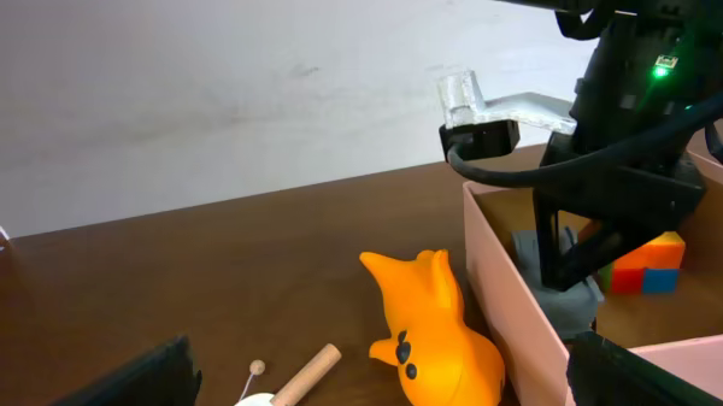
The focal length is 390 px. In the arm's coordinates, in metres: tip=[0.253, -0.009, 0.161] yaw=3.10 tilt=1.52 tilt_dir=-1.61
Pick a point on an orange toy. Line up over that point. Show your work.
Orange toy: at (446, 359)
Going straight down, the gripper lands: below the image
Error right in the image ~ 0.020 m
Error up in the image ~ 0.089 m
Image right, in the arm's axes = (cos(yaw), sin(yaw)) = (cos(3.10), sin(3.10)) = (-0.999, 0.042)
Image up, in the arm's axes = (-sin(yaw), cos(yaw)) = (-0.042, -0.999)
Move = error right * image right + error up * image up = 0.020 * (-0.999, 0.042) + 0.089 * (-0.042, -0.999) = (-0.024, -0.088) m
Target = tip + move = (0.253, -0.009) + (-0.024, -0.088) = (0.229, -0.097) m
Distance to move = sqrt((-0.024)**2 + (-0.088)**2) = 0.091 m
Already lined up (within 0.02 m)? 0.091 >= 0.02, so no
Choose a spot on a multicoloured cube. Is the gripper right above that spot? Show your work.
Multicoloured cube: at (644, 271)
Going straight down, the gripper lands: below the image
Error right in the image ~ 0.193 m
Error up in the image ~ 0.190 m
Image right, in the arm's axes = (cos(yaw), sin(yaw)) = (cos(3.10), sin(3.10)) = (-0.999, 0.042)
Image up, in the arm's axes = (-sin(yaw), cos(yaw)) = (-0.042, -0.999)
Move = error right * image right + error up * image up = 0.193 * (-0.999, 0.042) + 0.190 * (-0.042, -0.999) = (-0.201, -0.182) m
Target = tip + move = (0.253, -0.009) + (-0.201, -0.182) = (0.052, -0.191) m
Distance to move = sqrt((-0.201)**2 + (-0.182)**2) = 0.271 m
Lined up (within 0.02 m)? 0.271 >= 0.02, so no
